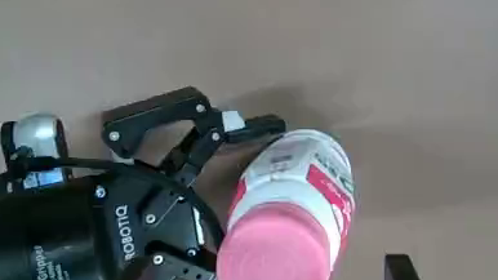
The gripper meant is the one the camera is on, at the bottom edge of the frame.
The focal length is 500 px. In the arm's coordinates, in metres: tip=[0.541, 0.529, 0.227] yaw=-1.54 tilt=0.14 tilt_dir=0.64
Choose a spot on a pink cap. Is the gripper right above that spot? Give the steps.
Pink cap: pixel (275, 257)
Spot straight below the gripper: (279, 254)
Gap right in the picture: about -0.001 m
Gap up in the picture: about -0.001 m
Picture right, in the arm's axes = (cos(yaw), sin(yaw)) = (cos(-1.54), sin(-1.54)) = (0.031, -1.000)
Picture up, in the arm's axes = (-sin(yaw), cos(yaw)) = (1.000, 0.031)
Move = gap right * picture right + gap up * picture up = -0.001 * (0.031, -1.000) + (-0.001) * (1.000, 0.031) = (-0.001, 0.001) m
Goal = tip + move = (0.541, 0.529) + (-0.001, 0.001) = (0.540, 0.530) m
Distance to move = sqrt((-0.001)^2 + 0.001^2) = 0.001 m
Lined up (within 0.02 m)? 0.001 < 0.02, so yes
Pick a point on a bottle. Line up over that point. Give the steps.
Bottle: pixel (292, 209)
Spot straight below the gripper: (279, 254)
Gap right in the picture: about 0.003 m
Gap up in the picture: about 0.013 m
Picture right, in the arm's axes = (cos(yaw), sin(yaw)) = (cos(-1.54), sin(-1.54)) = (0.031, -1.000)
Picture up, in the arm's axes = (-sin(yaw), cos(yaw)) = (1.000, 0.031)
Move = gap right * picture right + gap up * picture up = 0.003 * (0.031, -1.000) + 0.013 * (1.000, 0.031) = (0.013, -0.003) m
Goal = tip + move = (0.541, 0.529) + (0.013, -0.003) = (0.554, 0.526) m
Distance to move = sqrt(0.013^2 + (-0.003)^2) = 0.013 m
Lined up to begin with (within 0.02 m)? 0.013 < 0.02, so yes
